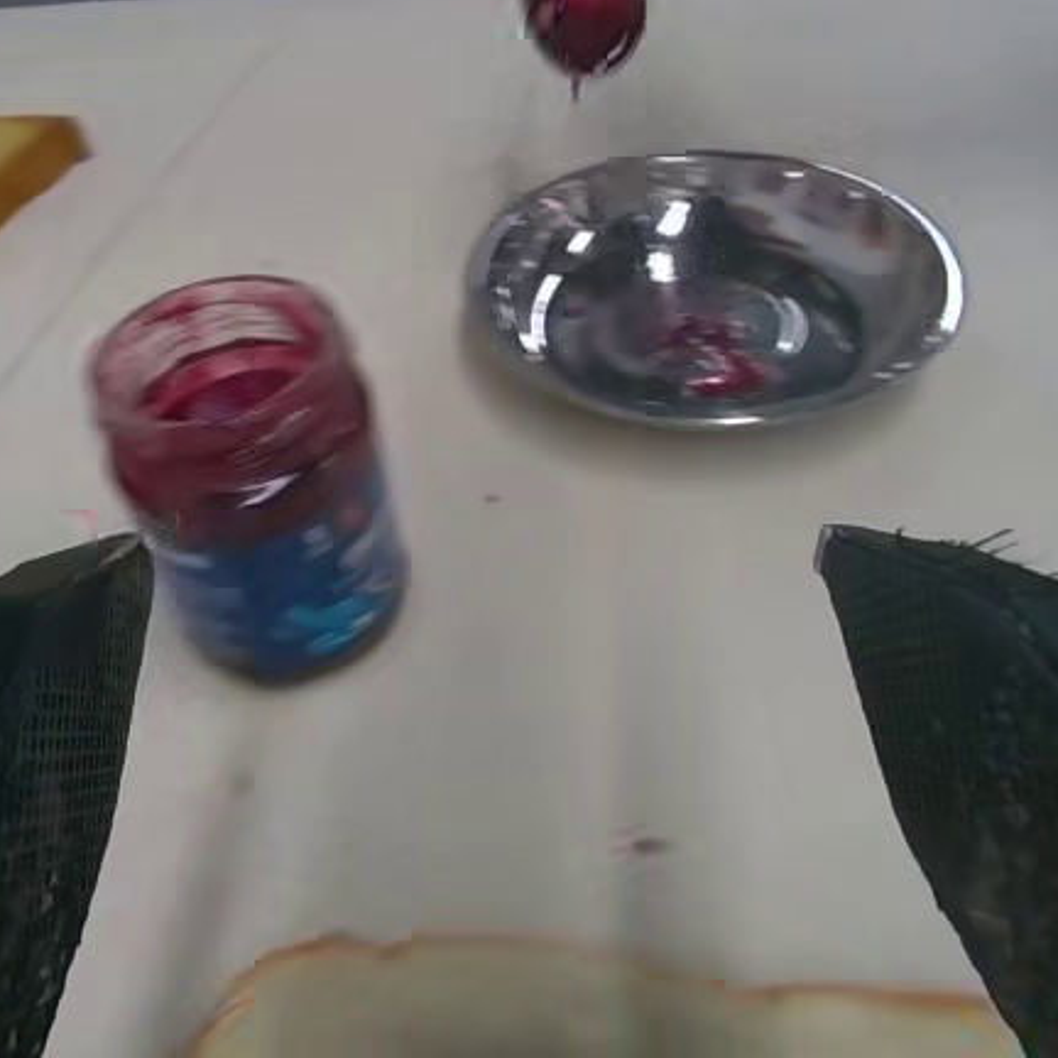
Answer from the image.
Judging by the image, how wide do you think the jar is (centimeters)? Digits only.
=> 5.1
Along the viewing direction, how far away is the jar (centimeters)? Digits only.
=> 18.3
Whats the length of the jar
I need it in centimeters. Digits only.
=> 9.2
